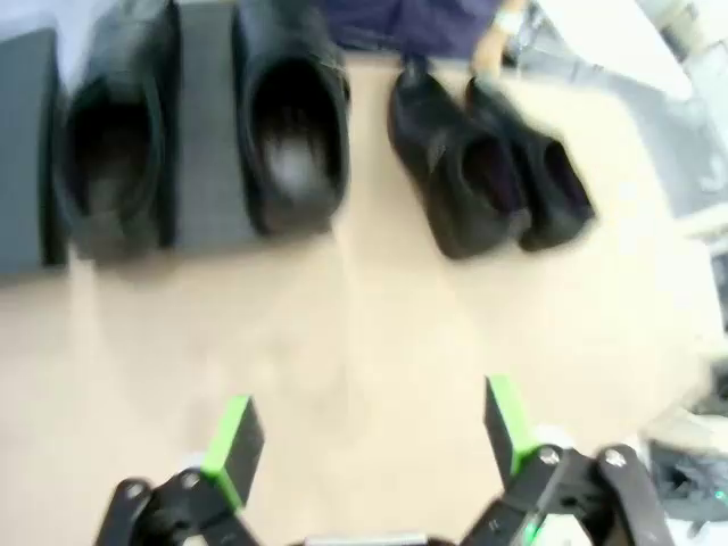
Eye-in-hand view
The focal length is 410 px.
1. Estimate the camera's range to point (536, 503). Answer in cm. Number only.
7.8
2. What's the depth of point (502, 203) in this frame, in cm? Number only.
39.4
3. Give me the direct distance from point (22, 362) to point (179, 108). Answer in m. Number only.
0.276
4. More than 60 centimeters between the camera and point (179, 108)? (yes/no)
no
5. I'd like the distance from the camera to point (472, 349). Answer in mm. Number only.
426
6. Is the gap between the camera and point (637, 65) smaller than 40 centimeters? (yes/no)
no
